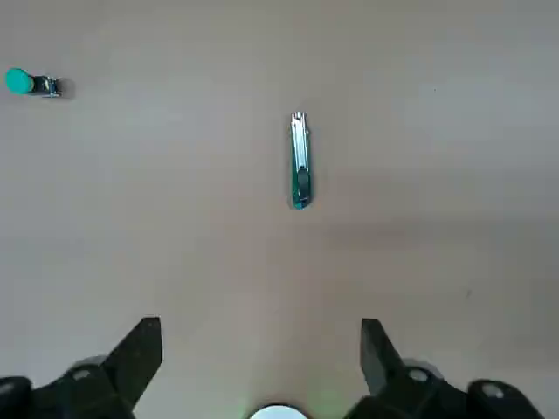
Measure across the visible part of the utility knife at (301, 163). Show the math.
Real size ≈ 17.3 cm
Endpoints: (300, 112), (302, 208)
Size in pixels = √((302 − 300)² + (208 − 112)²) = 96 px
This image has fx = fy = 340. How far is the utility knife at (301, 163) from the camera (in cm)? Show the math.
Depth = focal length × real size ÷ size in pixels = 340 × 17.3 ÷ 96 = 61.3 cm
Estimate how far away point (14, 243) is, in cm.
66.0
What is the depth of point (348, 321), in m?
0.68
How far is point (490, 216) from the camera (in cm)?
63.2
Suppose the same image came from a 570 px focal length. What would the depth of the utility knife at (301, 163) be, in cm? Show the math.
Depth = focal length × real size ÷ size in pixels = 570 × 17.3 ÷ 96 = 102.7 cm
